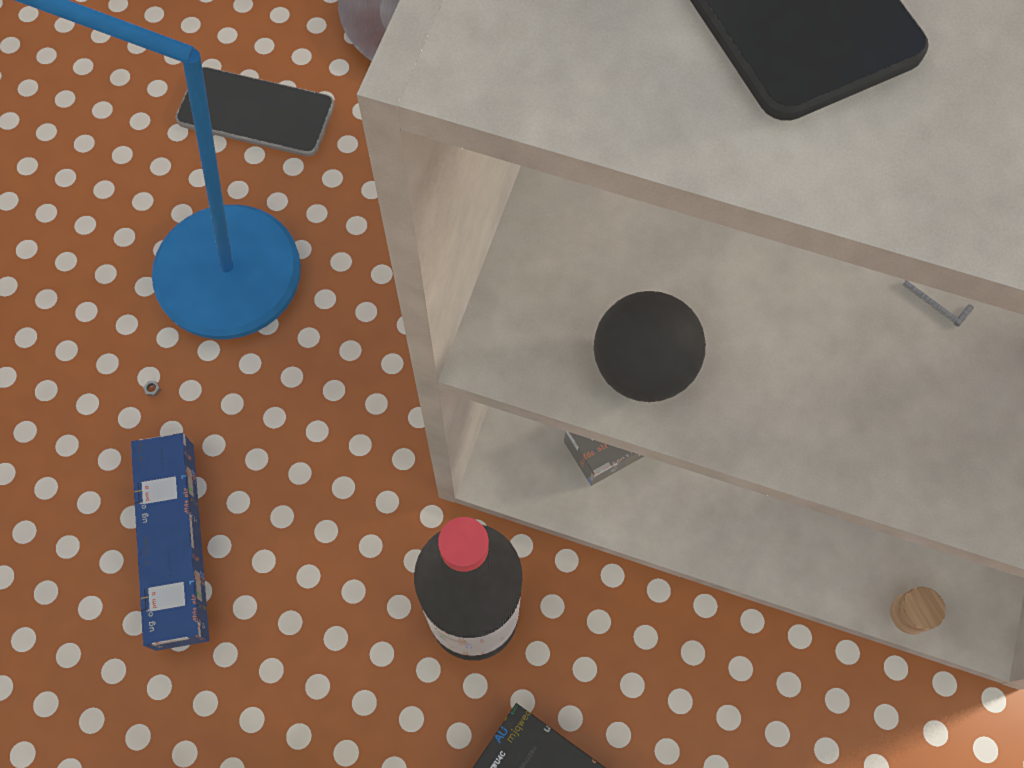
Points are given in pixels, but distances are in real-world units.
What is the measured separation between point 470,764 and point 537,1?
65.9 centimetres

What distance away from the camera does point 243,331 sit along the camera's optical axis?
1.00 meters

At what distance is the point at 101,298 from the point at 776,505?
655mm

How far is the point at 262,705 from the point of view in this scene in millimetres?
901

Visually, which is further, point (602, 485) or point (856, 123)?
point (602, 485)

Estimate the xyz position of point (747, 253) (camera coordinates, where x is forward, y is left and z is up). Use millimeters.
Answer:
(709, -154, 86)

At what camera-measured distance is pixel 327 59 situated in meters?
1.13

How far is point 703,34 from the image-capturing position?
1.358 feet

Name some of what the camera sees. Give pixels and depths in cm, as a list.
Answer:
- hex key (939, 307): 69.3 cm
- bottle (469, 588): 70.4 cm

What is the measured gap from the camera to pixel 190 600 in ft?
2.93

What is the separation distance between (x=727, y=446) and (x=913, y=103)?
296 millimetres

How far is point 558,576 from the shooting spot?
37.08 inches

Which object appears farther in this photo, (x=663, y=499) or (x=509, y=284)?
(x=663, y=499)

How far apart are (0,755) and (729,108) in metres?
0.81

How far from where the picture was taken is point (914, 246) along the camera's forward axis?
38.3 centimetres

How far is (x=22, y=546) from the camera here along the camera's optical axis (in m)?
0.94

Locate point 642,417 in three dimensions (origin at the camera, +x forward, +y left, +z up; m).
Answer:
(0.668, -0.081, -0.021)

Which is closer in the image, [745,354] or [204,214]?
[745,354]
